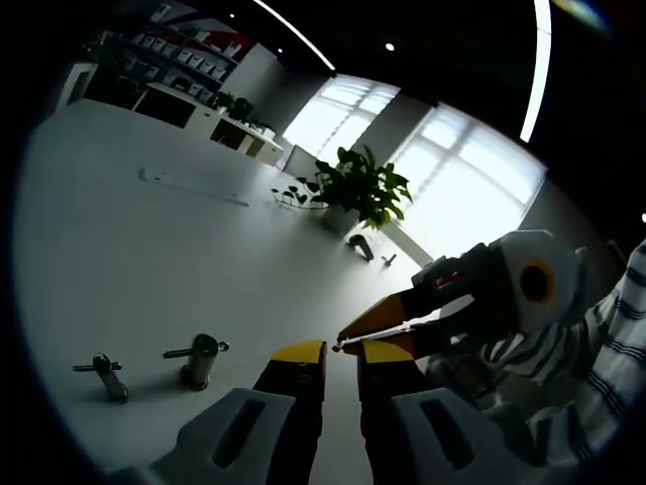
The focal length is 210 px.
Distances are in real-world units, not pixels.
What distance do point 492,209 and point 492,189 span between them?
24.1 cm

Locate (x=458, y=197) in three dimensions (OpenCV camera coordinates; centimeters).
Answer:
(136.0, -56.6, 210.0)

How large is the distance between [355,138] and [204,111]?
2168mm

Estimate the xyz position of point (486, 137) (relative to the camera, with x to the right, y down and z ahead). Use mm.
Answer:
(1820, -1351, 1915)

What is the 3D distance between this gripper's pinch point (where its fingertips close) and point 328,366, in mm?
177

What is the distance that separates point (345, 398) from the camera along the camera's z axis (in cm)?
22.4

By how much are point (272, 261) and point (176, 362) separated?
0.881ft

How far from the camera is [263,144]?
268.6cm

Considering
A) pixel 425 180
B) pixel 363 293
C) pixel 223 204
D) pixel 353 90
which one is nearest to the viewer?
pixel 223 204

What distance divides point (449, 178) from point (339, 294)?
7.647 feet

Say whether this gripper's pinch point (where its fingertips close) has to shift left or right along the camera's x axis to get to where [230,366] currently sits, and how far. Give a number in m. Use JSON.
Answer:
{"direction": "left", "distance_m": 0.111}

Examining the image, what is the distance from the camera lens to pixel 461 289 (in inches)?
5.25

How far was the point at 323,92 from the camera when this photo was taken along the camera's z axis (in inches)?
132.07

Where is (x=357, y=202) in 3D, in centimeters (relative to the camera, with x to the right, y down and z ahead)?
(7.0, -16.0, 74.7)

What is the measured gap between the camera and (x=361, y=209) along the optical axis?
749 mm

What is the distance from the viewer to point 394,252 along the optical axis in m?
1.486

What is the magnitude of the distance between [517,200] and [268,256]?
2600 mm

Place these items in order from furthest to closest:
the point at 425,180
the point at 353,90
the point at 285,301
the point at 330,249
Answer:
the point at 353,90 > the point at 425,180 > the point at 330,249 > the point at 285,301

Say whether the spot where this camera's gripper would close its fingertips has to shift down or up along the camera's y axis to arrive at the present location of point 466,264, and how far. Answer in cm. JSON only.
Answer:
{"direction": "up", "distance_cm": 4.6}

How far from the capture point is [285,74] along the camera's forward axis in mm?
3848

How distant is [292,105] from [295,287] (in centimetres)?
460.8

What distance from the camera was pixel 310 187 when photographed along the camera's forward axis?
29.18 inches

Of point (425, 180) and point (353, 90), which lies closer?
point (425, 180)

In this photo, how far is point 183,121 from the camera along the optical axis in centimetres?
188.4

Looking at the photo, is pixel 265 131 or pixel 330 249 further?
pixel 265 131

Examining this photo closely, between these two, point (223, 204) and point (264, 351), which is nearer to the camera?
point (264, 351)

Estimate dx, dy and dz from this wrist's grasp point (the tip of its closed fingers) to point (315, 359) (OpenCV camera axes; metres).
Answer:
(-0.014, -0.007, -0.027)
